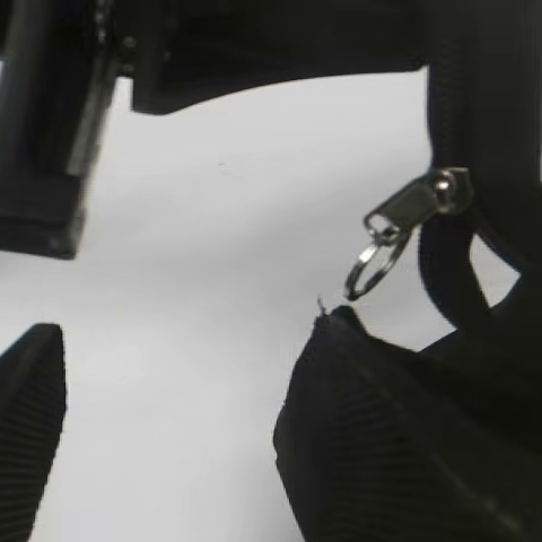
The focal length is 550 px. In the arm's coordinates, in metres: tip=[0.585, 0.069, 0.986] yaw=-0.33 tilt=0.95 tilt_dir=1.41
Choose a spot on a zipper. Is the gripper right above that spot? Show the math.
Zipper: pixel (405, 216)
Where the gripper would land: (270, 484)
Error right in the picture ≈ 0.054 m
Error up in the picture ≈ 0.039 m
Picture right, in the arm's axes = (cos(yaw), sin(yaw)) = (cos(-0.33), sin(-0.33)) = (0.946, -0.324)
Picture up, in the arm's axes = (-sin(yaw), cos(yaw)) = (0.324, 0.946)
Move = error right × picture right + error up × picture up = 0.054 × (0.946, -0.324) + 0.039 × (0.324, 0.946) = (0.064, 0.019) m
Goal = tip + move = (0.585, 0.069) + (0.064, 0.019) = (0.649, 0.088) m
Length of the move = √(0.064² + 0.019²) = 0.067 m
Lined up (within 0.02 m)? 0.067 ≥ 0.02, so no
